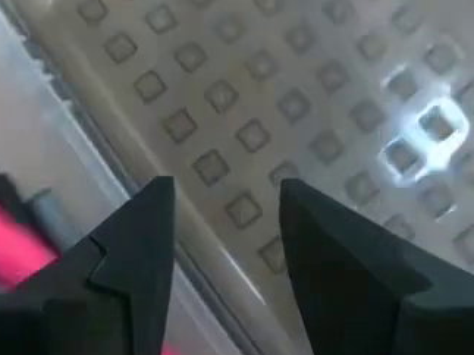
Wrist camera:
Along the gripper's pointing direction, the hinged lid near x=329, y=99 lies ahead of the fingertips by 7.4 centimeters.
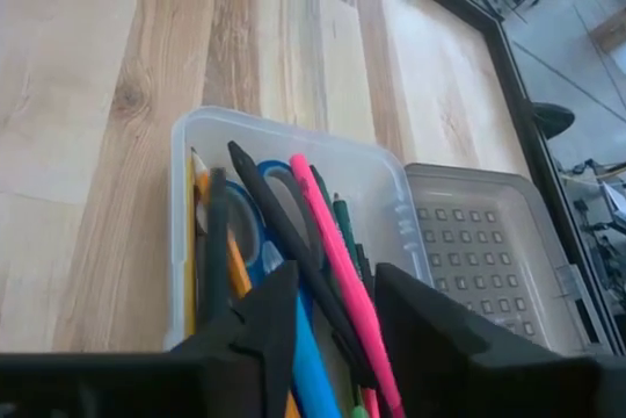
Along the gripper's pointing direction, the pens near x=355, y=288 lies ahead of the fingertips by 6.0 centimeters.
